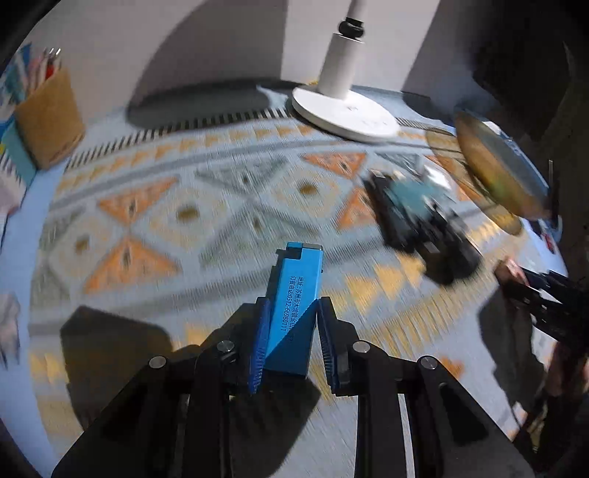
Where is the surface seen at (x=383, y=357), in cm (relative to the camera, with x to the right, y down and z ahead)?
(3.2, 4.0, 6.8)

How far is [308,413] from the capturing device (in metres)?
0.099

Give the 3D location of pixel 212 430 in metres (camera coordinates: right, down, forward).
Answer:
(-0.020, 0.047, 0.040)

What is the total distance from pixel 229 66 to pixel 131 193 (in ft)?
0.780

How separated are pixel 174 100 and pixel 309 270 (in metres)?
0.296

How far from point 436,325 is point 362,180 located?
14.6 centimetres

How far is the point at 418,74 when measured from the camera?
0.319 meters

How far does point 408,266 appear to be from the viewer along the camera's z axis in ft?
0.529

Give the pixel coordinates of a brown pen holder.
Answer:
(48,118)

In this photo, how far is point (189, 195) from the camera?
0.162 metres

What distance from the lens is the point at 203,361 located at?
0.067 meters

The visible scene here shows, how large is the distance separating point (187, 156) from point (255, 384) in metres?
0.195

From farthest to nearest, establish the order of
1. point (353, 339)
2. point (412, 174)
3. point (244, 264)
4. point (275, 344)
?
point (412, 174), point (244, 264), point (275, 344), point (353, 339)

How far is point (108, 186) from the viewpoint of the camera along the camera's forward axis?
0.153m

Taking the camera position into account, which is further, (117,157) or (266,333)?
(117,157)

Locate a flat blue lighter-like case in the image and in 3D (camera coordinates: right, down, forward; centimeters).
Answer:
[296,298], at (0.3, 2.8, 11.8)

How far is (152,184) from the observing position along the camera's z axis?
16.2 cm

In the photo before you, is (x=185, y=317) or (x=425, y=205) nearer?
(x=185, y=317)

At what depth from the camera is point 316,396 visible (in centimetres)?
10.5

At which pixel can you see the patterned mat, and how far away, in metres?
(147,221), 0.144 metres
